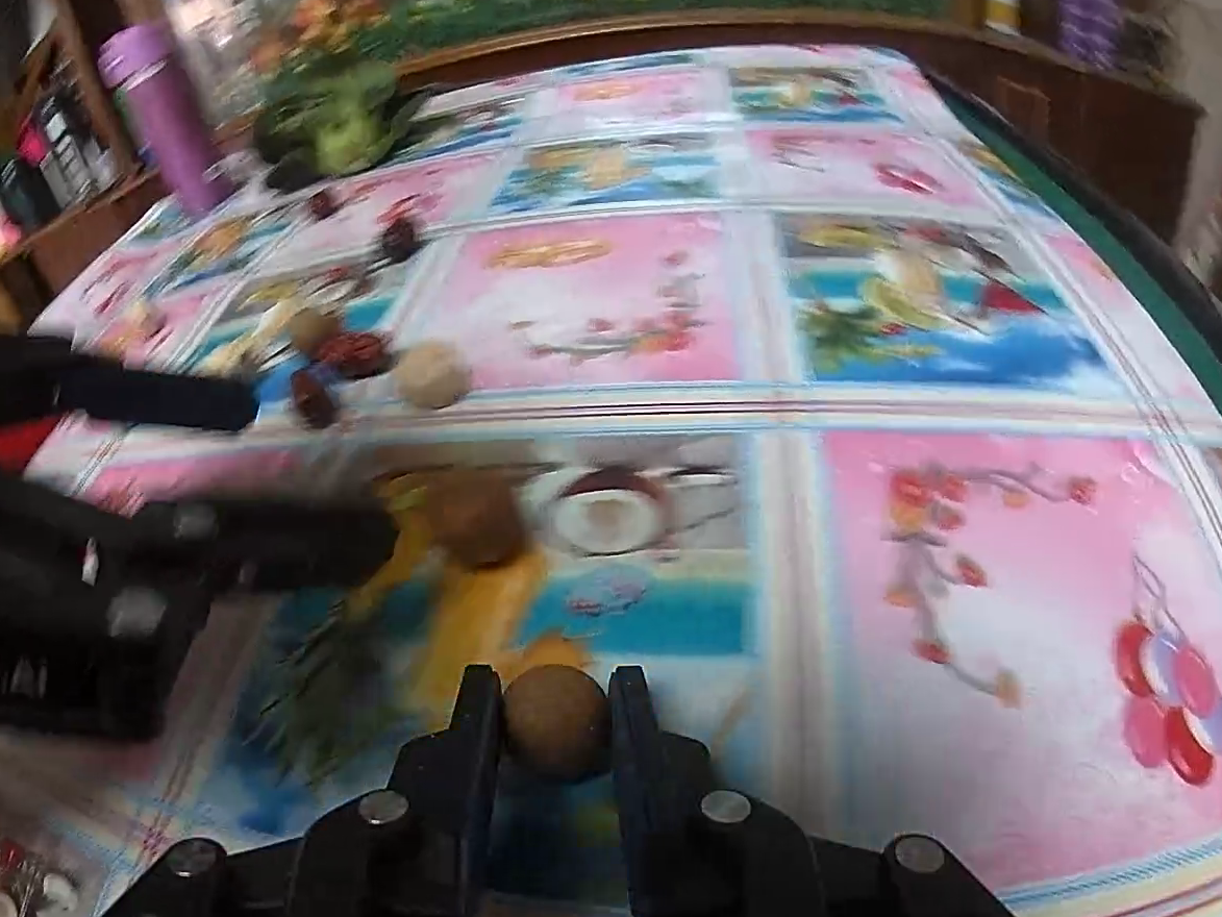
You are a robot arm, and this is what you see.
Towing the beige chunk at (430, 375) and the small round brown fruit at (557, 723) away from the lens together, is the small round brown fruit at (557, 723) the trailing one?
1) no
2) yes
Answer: 2
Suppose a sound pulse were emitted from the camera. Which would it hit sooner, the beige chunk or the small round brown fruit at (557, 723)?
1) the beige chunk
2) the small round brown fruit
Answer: 2
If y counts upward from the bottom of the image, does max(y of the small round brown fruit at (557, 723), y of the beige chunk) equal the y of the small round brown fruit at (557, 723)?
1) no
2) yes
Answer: 1
